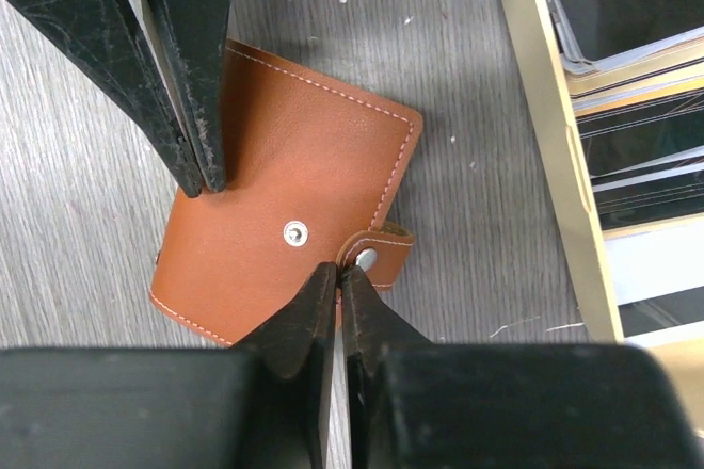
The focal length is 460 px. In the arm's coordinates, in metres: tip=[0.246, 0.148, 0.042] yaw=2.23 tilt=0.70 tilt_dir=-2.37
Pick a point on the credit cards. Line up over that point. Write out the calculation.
Credit cards: pixel (689, 97)
Going straight down, the gripper lands at: (344, 249)
Offset right in the image ~ 0.103 m
Offset up in the image ~ 0.056 m
Image right, in the arm's axes = (cos(yaw), sin(yaw)) = (cos(2.23), sin(2.23)) = (-0.612, 0.790)
Image up, in the arm's axes = (-sin(yaw), cos(yaw)) = (-0.790, -0.612)
Move = offset right * image right + offset up * image up = 0.103 * (-0.612, 0.790) + 0.056 * (-0.790, -0.612) = (-0.107, 0.047) m
New position = tip + move = (0.246, 0.148) + (-0.107, 0.047) = (0.139, 0.195) m
Distance to move = sqrt((-0.107)**2 + 0.047**2) = 0.117 m
Lined up already (within 0.02 m)? 0.117 >= 0.02, so no
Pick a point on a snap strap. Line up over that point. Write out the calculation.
Snap strap: pixel (393, 259)
Going straight down, the gripper lands at: (344, 249)
Offset right in the image ~ 0.018 m
Offset up in the image ~ 0.002 m
Image right, in the arm's axes = (cos(yaw), sin(yaw)) = (cos(2.23), sin(2.23)) = (-0.612, 0.790)
Image up, in the arm's axes = (-sin(yaw), cos(yaw)) = (-0.790, -0.612)
Move = offset right * image right + offset up * image up = 0.018 * (-0.612, 0.790) + 0.002 * (-0.790, -0.612) = (-0.013, 0.013) m
New position = tip + move = (0.246, 0.148) + (-0.013, 0.013) = (0.233, 0.161) m
Distance to move = sqrt((-0.013)**2 + 0.013**2) = 0.018 m
Lined up already (within 0.02 m)? 0.018 < 0.02, so yes
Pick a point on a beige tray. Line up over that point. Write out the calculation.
Beige tray: pixel (539, 117)
Going straight down, the gripper lands at: (344, 249)
Offset right in the image ~ 0.064 m
Offset up in the image ~ 0.049 m
Image right, in the arm's axes = (cos(yaw), sin(yaw)) = (cos(2.23), sin(2.23)) = (-0.612, 0.790)
Image up, in the arm's axes = (-sin(yaw), cos(yaw)) = (-0.790, -0.612)
Move = offset right * image right + offset up * image up = 0.064 * (-0.612, 0.790) + 0.049 * (-0.790, -0.612) = (-0.078, 0.021) m
New position = tip + move = (0.246, 0.148) + (-0.078, 0.021) = (0.168, 0.169) m
Distance to move = sqrt((-0.078)**2 + 0.021**2) = 0.081 m
Lined up already (within 0.02 m)? 0.081 >= 0.02, so no
